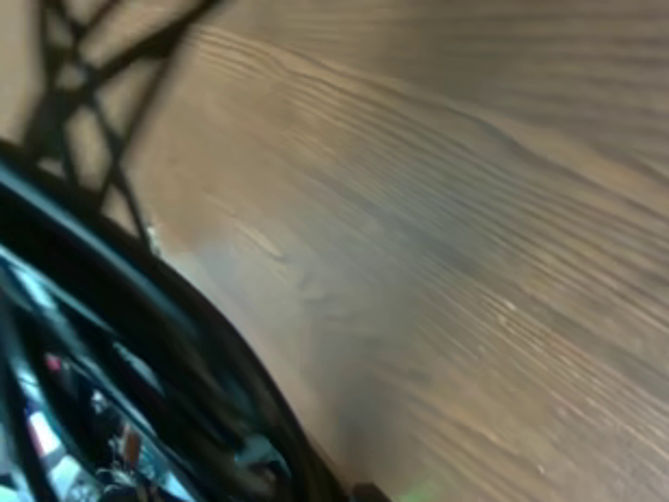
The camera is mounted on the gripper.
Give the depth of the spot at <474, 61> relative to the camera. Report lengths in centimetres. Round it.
That's 28 centimetres.
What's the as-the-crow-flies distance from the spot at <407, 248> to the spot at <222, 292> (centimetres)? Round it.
39 centimetres or so.
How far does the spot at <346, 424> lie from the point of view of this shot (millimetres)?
The depth is 528 millimetres.
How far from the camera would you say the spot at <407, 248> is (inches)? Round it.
Somewhere near 15 inches.
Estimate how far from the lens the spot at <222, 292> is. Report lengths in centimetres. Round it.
Approximately 73 centimetres.
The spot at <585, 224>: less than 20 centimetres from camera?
no
